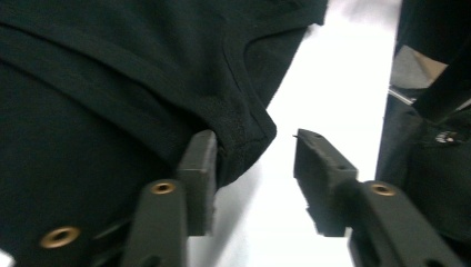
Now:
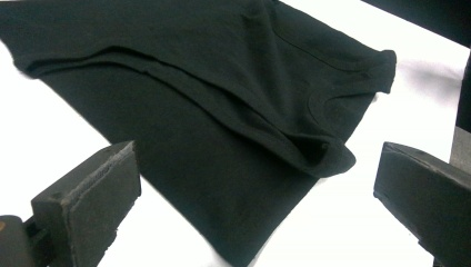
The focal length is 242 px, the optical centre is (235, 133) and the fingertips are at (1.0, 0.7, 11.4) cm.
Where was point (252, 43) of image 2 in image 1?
out of view
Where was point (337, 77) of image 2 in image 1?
[260, 9]
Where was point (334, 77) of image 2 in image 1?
[257, 9]
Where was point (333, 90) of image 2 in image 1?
[256, 28]
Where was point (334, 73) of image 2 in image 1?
[257, 5]
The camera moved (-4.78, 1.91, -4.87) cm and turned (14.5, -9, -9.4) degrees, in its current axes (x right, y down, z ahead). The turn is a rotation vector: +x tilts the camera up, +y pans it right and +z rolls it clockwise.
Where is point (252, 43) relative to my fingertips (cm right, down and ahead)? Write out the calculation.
Same point in image 1: out of view, so can't triangulate
Depth ≈ 29.9 cm
Right of the camera = (x − centre x) × depth ÷ focal length = (252 − 235) × 29.9 ÷ 242 = 2.1 cm
Down from the camera = (y − centre y) × depth ÷ focal length = (43 − 133) × 29.9 ÷ 242 = -11.1 cm
From the fingertips = (right, down, depth) − fingertips = (2.1, -11.1, 29.9) − (1.0, 0.7, 11.4) = (1.1, -11.8, 18.5) cm
If I closed now, would that point be between the fingertips? no
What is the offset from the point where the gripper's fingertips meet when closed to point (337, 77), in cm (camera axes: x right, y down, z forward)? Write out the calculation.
Same point in image 1: (260, 9)
Lens distortion: small
With the camera's turn undone = (260, 9) rotated by (-14.5, 9, 9.4) degrees = (310, 84)
Shift in x = 310 − 337 = -27 px
Pixels from centre = 310 − 235 = 75 px
Depth = (focal length × move right − pixels from centre × move ahead) ÷ shift = (242 × (-4.78) − 75 × (-4.87)) ÷ (-27) = (-1156.76 − (-365.25)) ÷ (-27) = -791.51 ÷ (-27) = 29.3 cm
Right of the camera = (x − centre x) × depth ÷ focal length = (337 − 235) × 29.3 ÷ 242 = 12.3 cm
Down from the camera = (y − centre y) × depth ÷ focal length = (77 − 133) × 29.3 ÷ 242 = -6.8 cm
From the fingertips = (right, down, depth) − fingertips = (12.3, -6.8, 29.3) − (1.0, 0.7, 11.4) = (11.3, -7.5, 17.9) cm
If I closed now, would that point be between the fingertips? no
